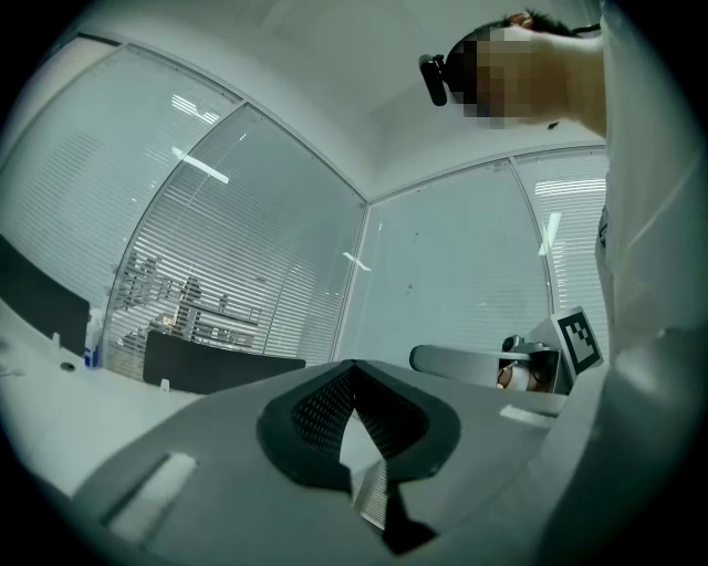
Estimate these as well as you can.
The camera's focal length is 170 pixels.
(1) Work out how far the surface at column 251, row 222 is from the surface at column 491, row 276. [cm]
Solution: Roughly 125.0 cm in a straight line.
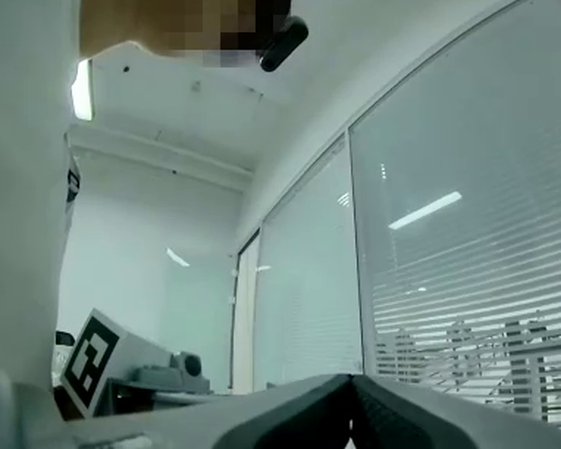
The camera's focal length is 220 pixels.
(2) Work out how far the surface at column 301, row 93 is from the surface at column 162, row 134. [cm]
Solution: Roughly 184.7 cm in a straight line.
